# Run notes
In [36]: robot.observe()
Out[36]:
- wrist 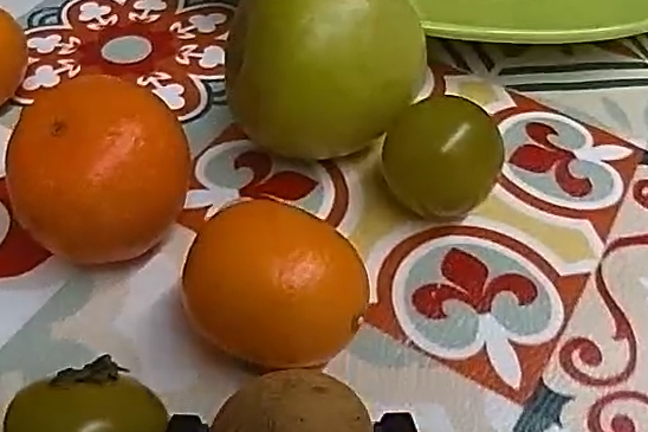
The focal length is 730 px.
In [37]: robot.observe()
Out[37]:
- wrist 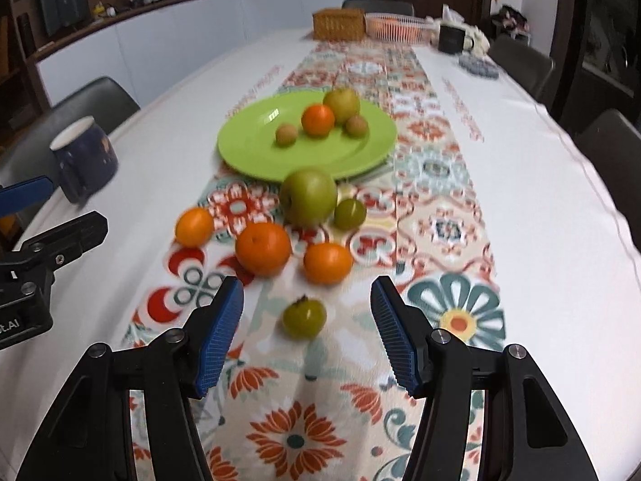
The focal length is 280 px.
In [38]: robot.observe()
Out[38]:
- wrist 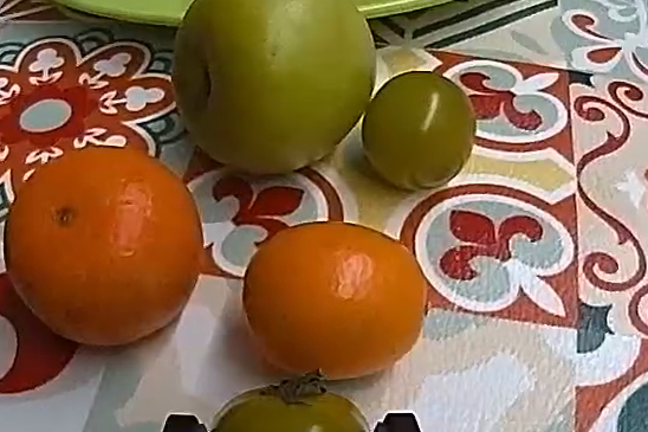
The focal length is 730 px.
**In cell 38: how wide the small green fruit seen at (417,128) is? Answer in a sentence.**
That'd be about 2.7 cm.

